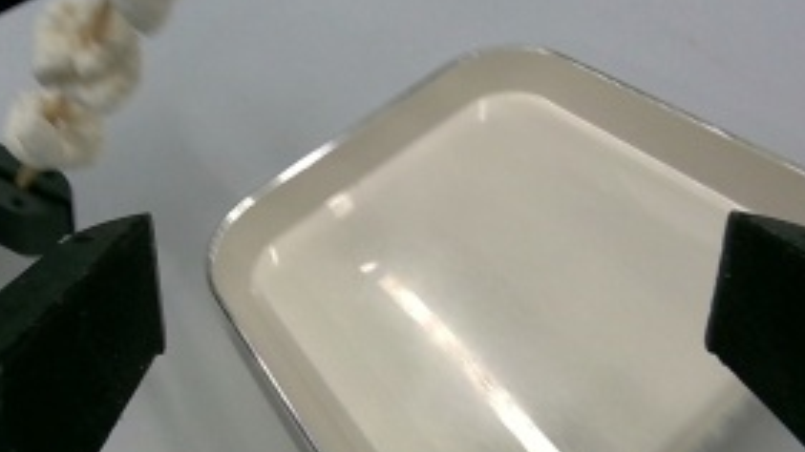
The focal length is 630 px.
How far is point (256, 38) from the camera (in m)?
0.33
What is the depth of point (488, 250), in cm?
20.0
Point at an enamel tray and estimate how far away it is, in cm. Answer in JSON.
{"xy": [465, 270], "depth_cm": 19.7}
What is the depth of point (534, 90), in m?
0.24
